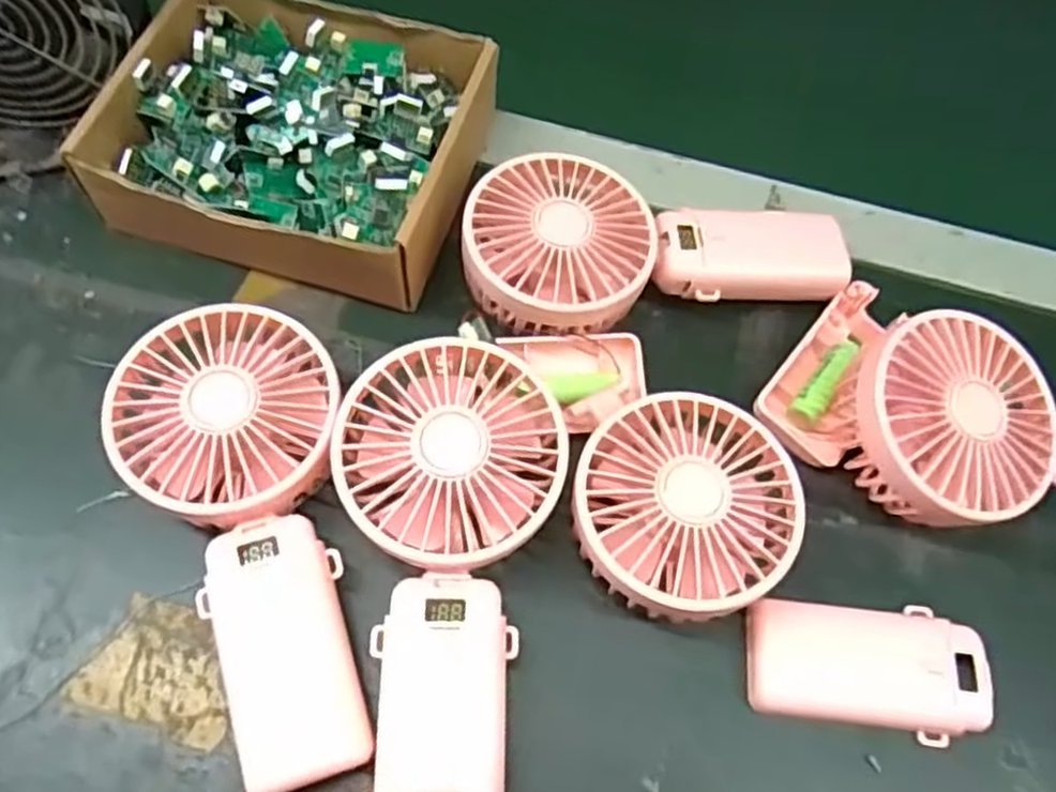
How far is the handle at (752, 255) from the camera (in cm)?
39.8
